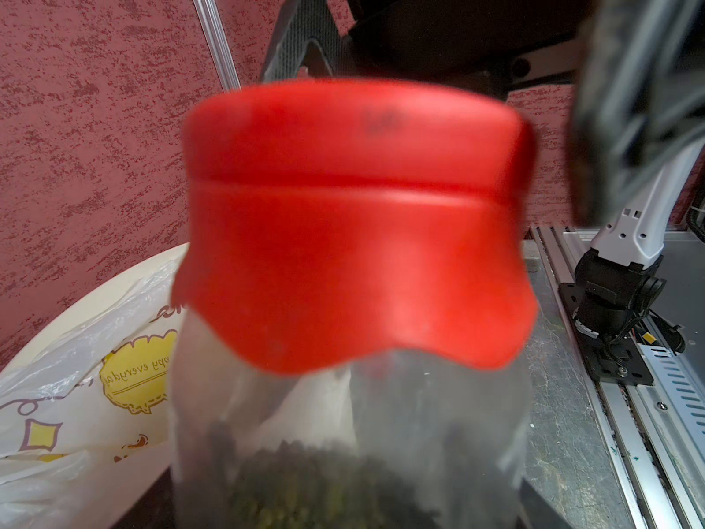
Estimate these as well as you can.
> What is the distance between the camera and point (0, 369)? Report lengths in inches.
14.5 inches
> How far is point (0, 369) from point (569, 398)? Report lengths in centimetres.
78.1 centimetres
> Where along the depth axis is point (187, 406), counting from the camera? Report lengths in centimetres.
6.0 centimetres
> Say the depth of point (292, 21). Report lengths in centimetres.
10.2 centimetres
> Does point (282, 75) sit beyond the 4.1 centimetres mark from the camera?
Yes
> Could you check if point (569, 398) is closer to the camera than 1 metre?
Yes
